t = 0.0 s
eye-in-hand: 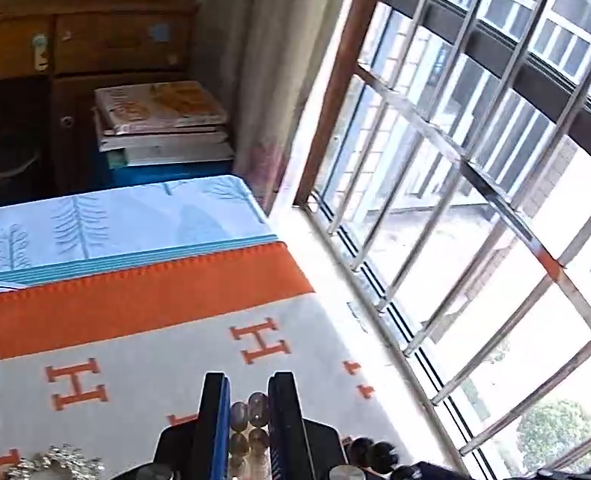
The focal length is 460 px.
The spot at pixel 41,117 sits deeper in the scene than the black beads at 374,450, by 1.016 m.
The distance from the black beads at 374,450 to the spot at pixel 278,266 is 0.337 m.
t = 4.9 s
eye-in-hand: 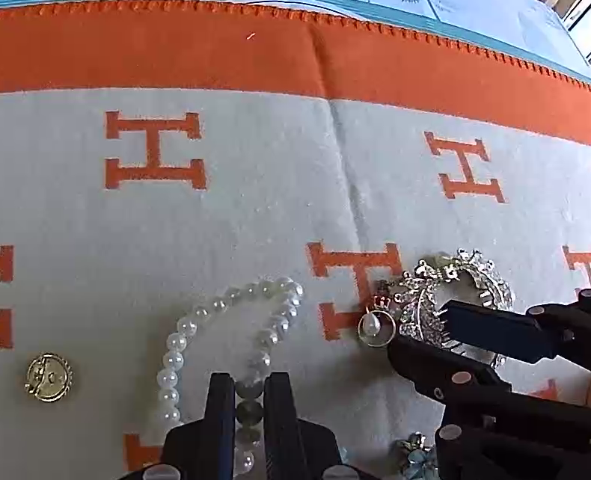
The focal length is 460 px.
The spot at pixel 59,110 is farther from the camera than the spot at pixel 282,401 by 0.095 m.
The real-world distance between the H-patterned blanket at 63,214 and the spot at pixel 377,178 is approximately 0.151 m.
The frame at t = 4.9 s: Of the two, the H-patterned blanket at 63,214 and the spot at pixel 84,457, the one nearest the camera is the spot at pixel 84,457.
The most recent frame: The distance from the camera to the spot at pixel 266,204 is 0.208 m.
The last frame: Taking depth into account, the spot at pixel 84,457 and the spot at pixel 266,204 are 0.132 m apart.
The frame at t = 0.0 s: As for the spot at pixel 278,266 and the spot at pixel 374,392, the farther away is the spot at pixel 278,266.
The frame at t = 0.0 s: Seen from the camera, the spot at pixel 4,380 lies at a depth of 0.319 m.
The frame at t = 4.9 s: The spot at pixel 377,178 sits 0.232 m from the camera.
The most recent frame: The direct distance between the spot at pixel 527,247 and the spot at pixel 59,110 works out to 0.265 m.
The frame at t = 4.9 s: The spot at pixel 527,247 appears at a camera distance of 0.248 m.
